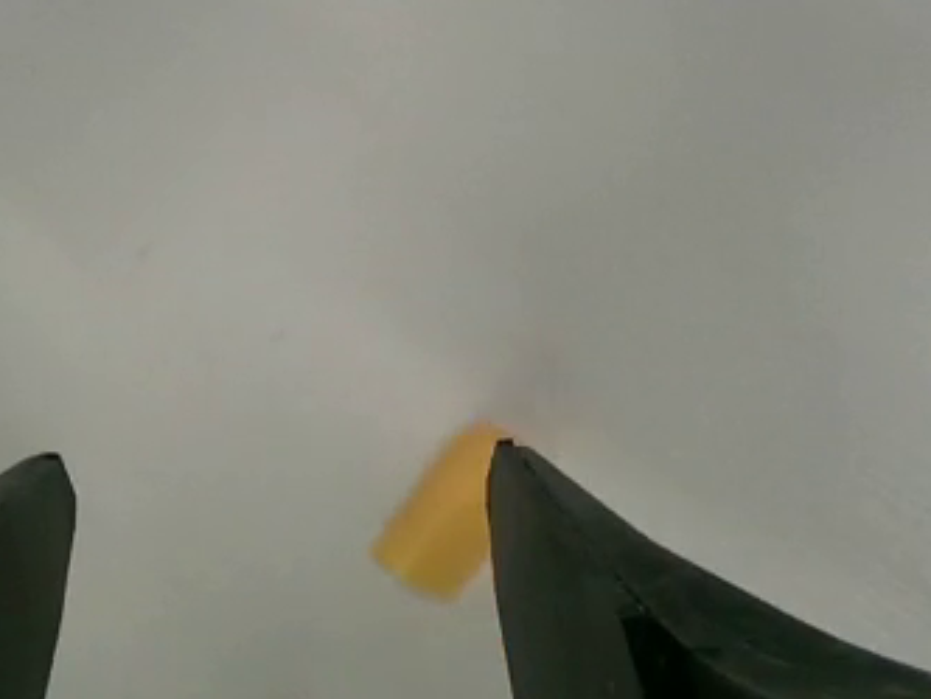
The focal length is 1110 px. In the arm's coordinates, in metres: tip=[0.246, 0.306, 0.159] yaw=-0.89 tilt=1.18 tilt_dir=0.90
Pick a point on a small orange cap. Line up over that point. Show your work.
Small orange cap: pixel (436, 509)
Where the gripper would land: (553, 533)
Offset right in the image: about -0.022 m
Offset up in the image: about 0.005 m
Image right, in the arm's axes = (cos(yaw), sin(yaw)) = (cos(-0.89), sin(-0.89)) = (0.629, -0.777)
Image up, in the arm's axes = (-sin(yaw), cos(yaw)) = (0.777, 0.629)
Move = offset right * image right + offset up * image up = -0.022 * (0.629, -0.777) + 0.005 * (0.777, 0.629) = (-0.010, 0.020) m
Goal = tip + move = (0.246, 0.306) + (-0.010, 0.020) = (0.236, 0.326) m
Length of the move = sqrt((-0.010)^2 + 0.020^2) = 0.022 m
Lined up before the move (within 0.02 m)? 0.022 >= 0.02, so no
